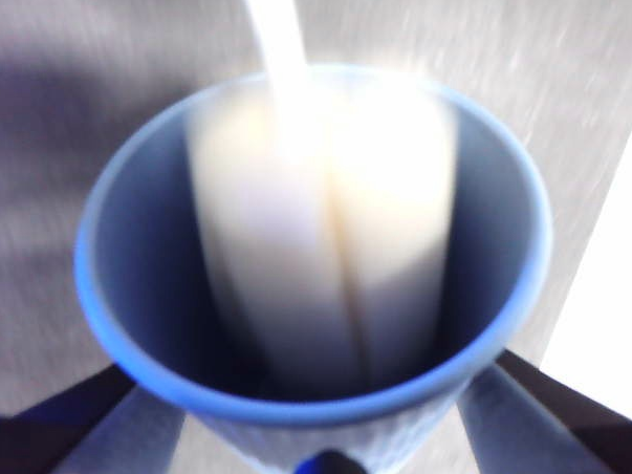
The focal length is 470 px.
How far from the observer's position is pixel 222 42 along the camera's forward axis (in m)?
0.148

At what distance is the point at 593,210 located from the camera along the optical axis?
62.6 cm

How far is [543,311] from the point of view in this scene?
0.633 meters

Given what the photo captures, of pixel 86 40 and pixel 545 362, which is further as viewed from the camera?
pixel 545 362

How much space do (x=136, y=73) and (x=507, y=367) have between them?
12.1 centimetres

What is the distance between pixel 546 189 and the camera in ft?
1.455

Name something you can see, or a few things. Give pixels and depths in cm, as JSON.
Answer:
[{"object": "cup", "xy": [117, 272], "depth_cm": 8.3}]

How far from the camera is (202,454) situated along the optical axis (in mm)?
216

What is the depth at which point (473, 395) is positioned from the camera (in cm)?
11.1

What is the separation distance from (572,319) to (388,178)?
722 mm

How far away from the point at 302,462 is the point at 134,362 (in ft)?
0.098

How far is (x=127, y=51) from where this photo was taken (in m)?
0.129

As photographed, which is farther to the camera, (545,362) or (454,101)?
(545,362)

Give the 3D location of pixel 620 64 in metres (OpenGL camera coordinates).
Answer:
(0.307, 0.174, -0.473)

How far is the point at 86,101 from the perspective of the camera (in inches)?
4.97

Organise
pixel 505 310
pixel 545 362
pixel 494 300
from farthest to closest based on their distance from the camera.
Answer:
pixel 545 362 > pixel 494 300 > pixel 505 310

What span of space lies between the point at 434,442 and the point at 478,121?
466 millimetres

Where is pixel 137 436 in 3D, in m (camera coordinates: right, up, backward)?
(-0.035, -0.040, -0.095)
